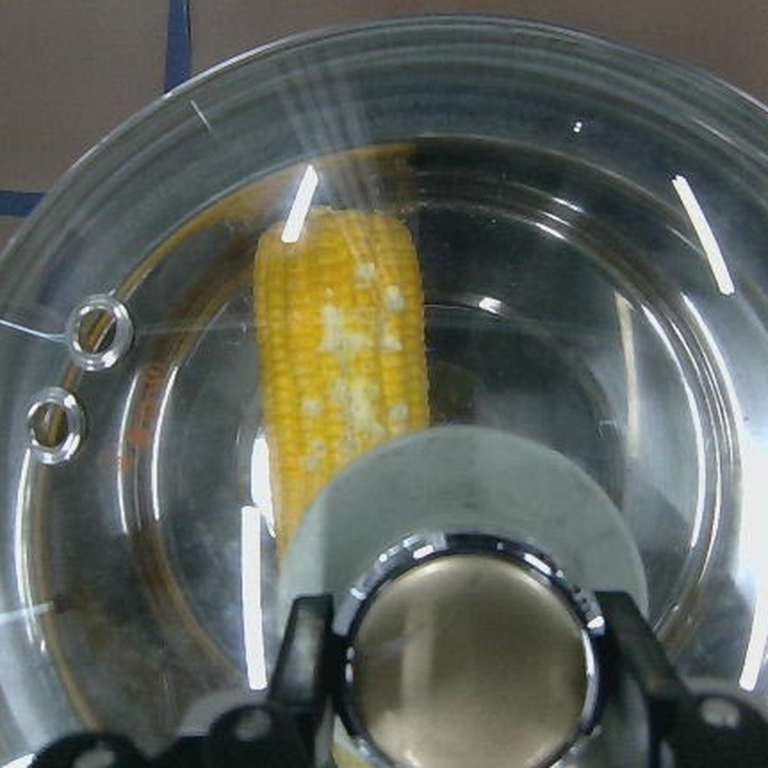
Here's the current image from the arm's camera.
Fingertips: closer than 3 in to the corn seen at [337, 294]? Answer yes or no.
no

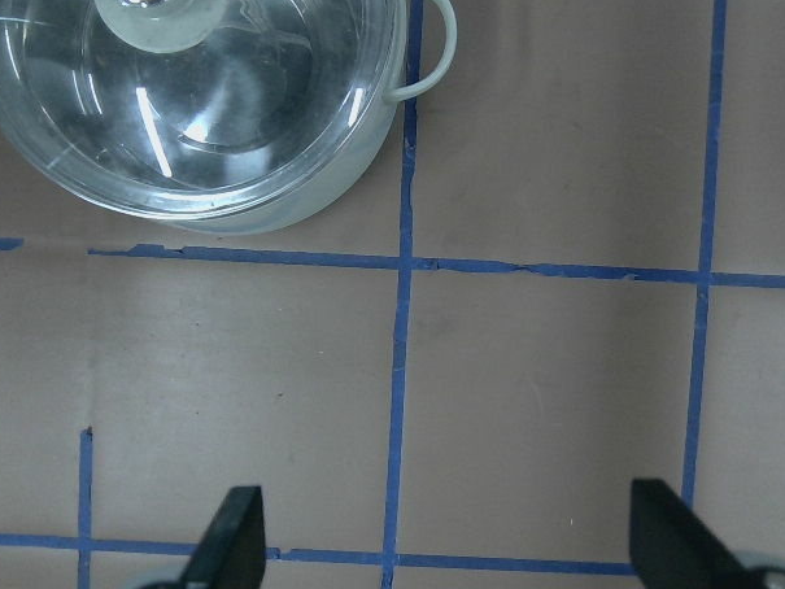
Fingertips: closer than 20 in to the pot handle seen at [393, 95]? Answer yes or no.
yes

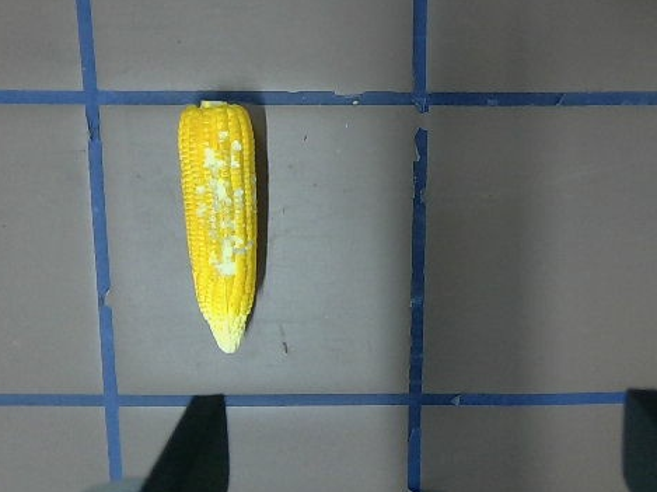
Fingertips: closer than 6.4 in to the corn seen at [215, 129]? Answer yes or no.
no

